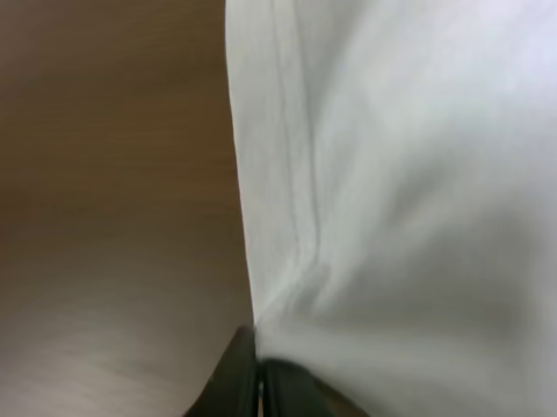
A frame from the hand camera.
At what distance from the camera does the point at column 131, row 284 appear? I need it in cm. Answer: 12.0 cm.
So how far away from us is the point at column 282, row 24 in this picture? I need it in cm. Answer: 10.1 cm.
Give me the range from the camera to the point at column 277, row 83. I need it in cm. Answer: 10.1 cm.
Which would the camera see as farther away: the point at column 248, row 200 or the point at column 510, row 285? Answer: The point at column 248, row 200.
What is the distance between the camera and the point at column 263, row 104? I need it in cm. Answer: 10.3 cm.
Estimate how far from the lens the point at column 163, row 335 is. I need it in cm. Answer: 11.5 cm.
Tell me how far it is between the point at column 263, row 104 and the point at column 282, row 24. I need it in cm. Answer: 2.2 cm.
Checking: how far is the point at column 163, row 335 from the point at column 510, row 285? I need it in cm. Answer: 9.4 cm.
